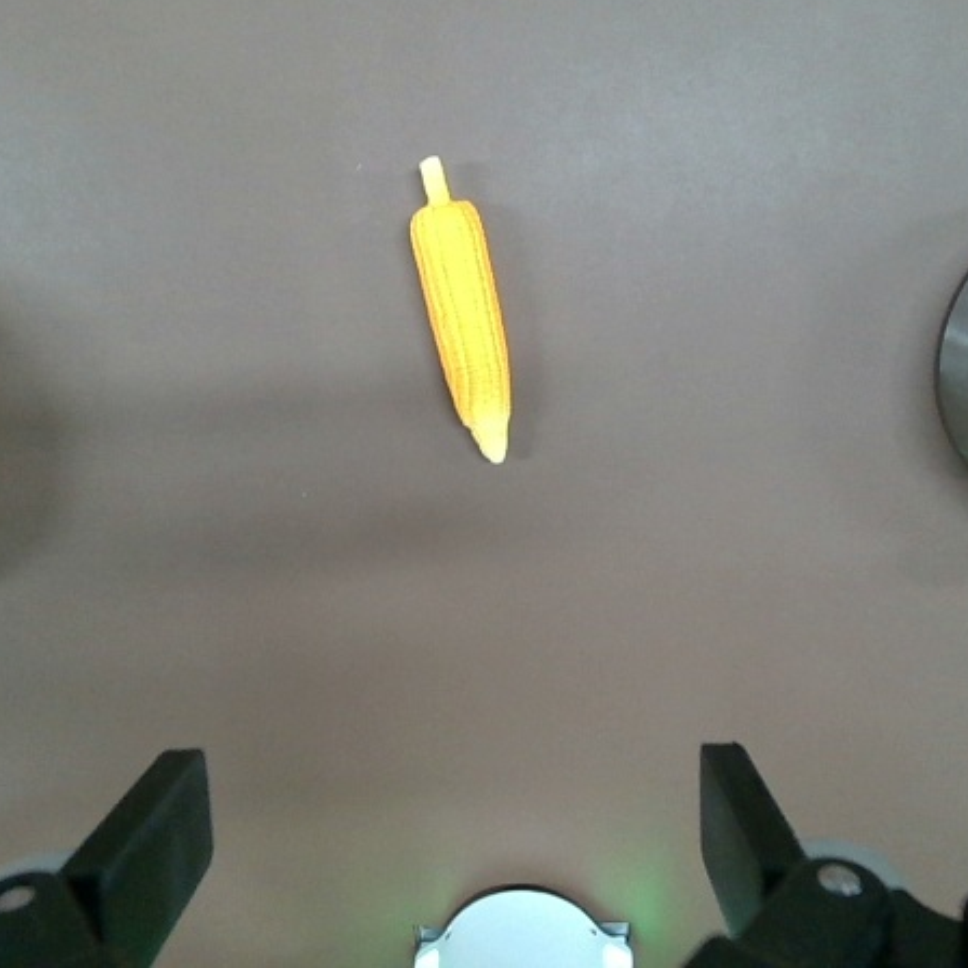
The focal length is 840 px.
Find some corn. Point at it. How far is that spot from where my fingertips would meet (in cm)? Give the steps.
Where the fingertips would meet: pixel (458, 757), depth ≈ 16.4 cm
Corn: pixel (448, 232), depth ≈ 53.9 cm
Forward = object depth − fingertip depth = 53.9 − 16.4 = 37.5 cm
Right of the fingertips ≈ -3.1 cm
Down from the fingertips ≈ -20.2 cm
Total distance = √(forward² + right² + down²) = √(37.5² + (-3.1)² + (-20.2)²) = 42.7 cm
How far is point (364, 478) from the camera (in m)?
0.617
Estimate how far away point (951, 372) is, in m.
0.548
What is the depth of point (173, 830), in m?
0.133
